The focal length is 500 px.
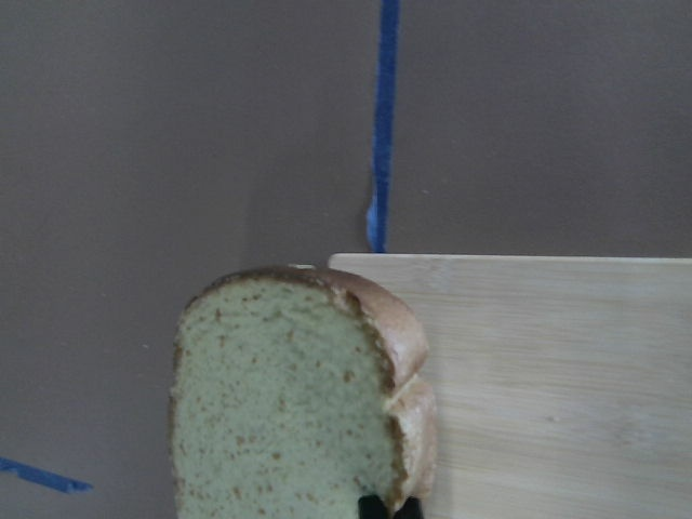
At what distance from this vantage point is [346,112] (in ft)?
0.85

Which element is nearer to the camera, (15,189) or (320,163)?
(320,163)

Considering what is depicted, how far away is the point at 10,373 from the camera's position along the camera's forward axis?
1.141ft

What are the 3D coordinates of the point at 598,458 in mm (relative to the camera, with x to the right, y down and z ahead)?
(100, 80, 199)

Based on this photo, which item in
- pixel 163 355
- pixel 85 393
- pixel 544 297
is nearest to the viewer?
pixel 544 297

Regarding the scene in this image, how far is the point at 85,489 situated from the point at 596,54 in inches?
14.97

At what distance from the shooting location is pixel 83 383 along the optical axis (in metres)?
0.32

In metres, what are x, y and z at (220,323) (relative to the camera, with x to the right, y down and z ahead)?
(-0.042, 0.022, 0.164)

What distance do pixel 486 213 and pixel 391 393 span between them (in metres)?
0.12

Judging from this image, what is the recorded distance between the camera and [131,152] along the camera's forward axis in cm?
31.0

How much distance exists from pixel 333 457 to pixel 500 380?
0.307 ft

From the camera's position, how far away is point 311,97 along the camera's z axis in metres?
0.27

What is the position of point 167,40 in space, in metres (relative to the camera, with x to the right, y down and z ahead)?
(-0.109, -0.131, 0.302)

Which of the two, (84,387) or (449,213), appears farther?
(84,387)

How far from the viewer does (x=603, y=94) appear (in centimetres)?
21.8

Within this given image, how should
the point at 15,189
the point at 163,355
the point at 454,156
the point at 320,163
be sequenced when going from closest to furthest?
the point at 454,156 → the point at 320,163 → the point at 163,355 → the point at 15,189

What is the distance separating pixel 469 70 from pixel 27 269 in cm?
31.2

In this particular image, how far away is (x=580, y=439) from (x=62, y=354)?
0.31m

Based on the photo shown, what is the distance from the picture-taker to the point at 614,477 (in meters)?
0.20

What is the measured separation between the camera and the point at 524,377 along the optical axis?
8.23 inches

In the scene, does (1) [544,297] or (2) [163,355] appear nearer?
(1) [544,297]

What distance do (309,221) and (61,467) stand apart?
0.24 meters

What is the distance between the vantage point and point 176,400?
17.6 cm
